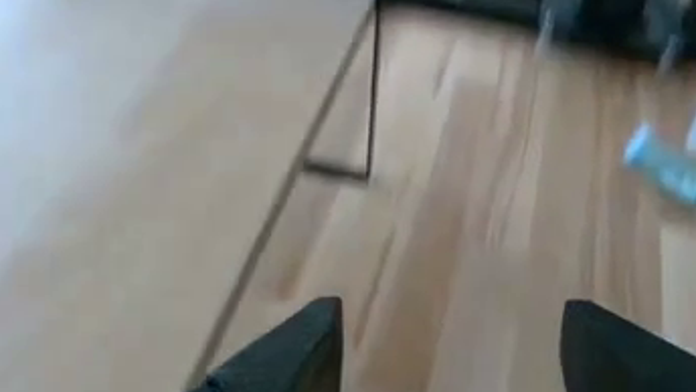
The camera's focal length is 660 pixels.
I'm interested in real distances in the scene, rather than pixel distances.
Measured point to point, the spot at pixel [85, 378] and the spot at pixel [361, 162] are 29.5 cm apart.
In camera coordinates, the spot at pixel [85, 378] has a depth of 20.9 cm.
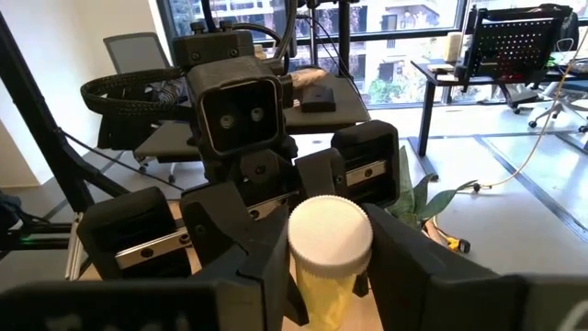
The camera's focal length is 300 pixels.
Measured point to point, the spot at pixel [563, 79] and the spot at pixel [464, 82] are 64.9 cm apart.
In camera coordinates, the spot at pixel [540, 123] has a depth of 297.5 cm.
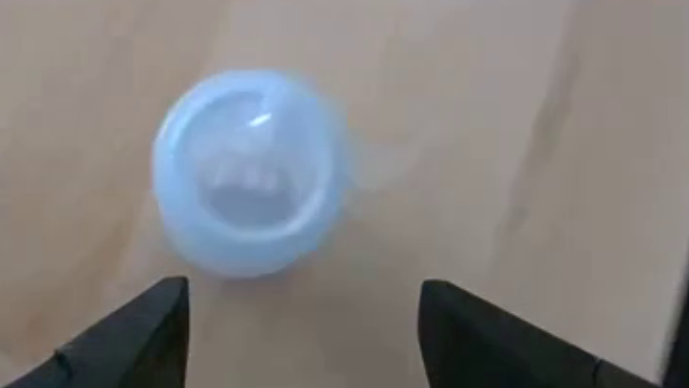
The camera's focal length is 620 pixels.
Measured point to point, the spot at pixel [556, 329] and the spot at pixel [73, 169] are 14.2 cm apart.
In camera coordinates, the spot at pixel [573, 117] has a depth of 19.3 cm.
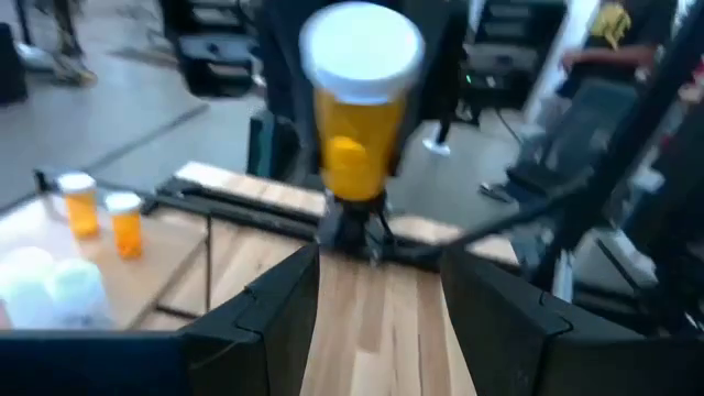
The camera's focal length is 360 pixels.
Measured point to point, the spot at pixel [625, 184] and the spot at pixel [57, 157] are 281.3 cm apart.
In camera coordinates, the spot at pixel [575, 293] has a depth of 66.3 cm.
